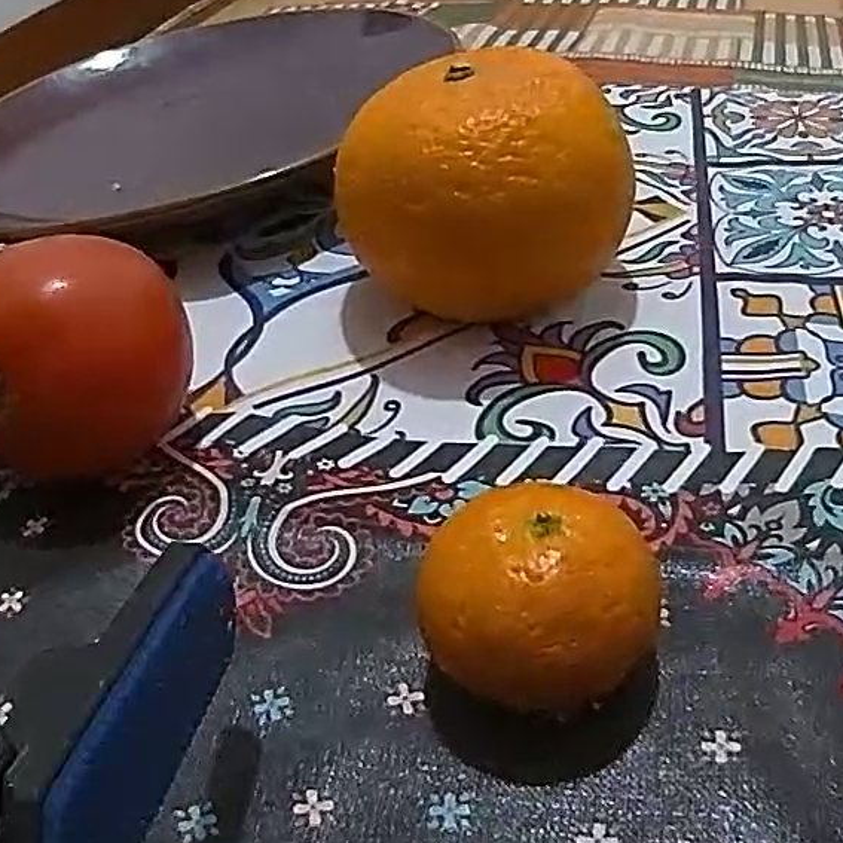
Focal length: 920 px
Is the patterned tile cloth at (812, 289) sitting left or right of the large orange at (482, 185) in the photo?
right

Going by the photo, to move the patterned tile cloth at (812, 289) to where the small mandarin is, would you go right or left?
left

Check this for me: is the small mandarin wider than 0.5 inches?
yes

quick one: in the image, would the small mandarin go down or up to get to the large orange at (482, 185)?
up

